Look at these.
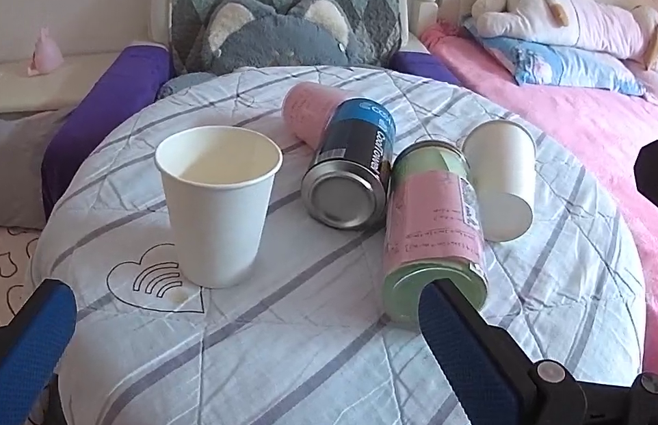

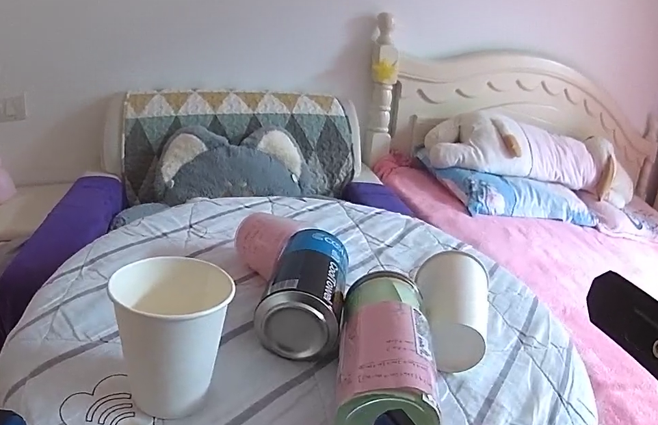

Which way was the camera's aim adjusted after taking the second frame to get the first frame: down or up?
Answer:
Down.
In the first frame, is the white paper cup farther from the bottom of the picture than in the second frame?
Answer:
Yes.
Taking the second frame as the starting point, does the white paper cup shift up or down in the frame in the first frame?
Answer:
Up.
